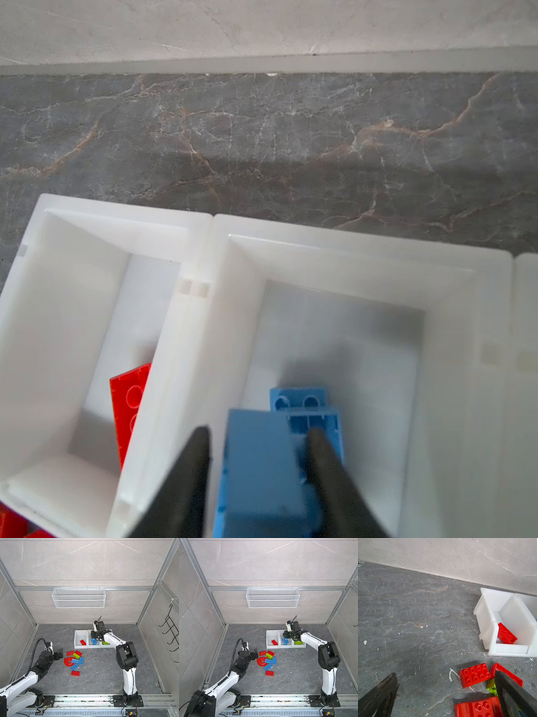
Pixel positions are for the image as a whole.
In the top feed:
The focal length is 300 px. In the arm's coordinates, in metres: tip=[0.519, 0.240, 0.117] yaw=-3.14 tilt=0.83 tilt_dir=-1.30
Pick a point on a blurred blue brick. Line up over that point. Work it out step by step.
Blurred blue brick: pixel (262, 460)
Going straight down, the gripper lands at: (255, 441)
Offset right in the picture ≈ 0.007 m
Offset up in the picture ≈ -0.001 m
Picture right, in the arm's axes = (cos(yaw), sin(yaw)) = (cos(-3.14), sin(-3.14)) = (-1.000, -0.002)
Picture up, in the arm's axes = (-sin(yaw), cos(yaw)) = (0.002, -1.000)
Move = offset right * picture right + offset up * picture up = 0.007 * (-1.000, -0.002) + (-0.001) * (0.002, -1.000) = (-0.007, 0.001) m
Goal = tip + move = (0.519, 0.240) + (-0.007, 0.001) = (0.512, 0.241) m
Distance to move = sqrt((-0.007)^2 + 0.001^2) = 0.007 m
Already lined up (within 0.02 m)? 0.007 < 0.02, so yes
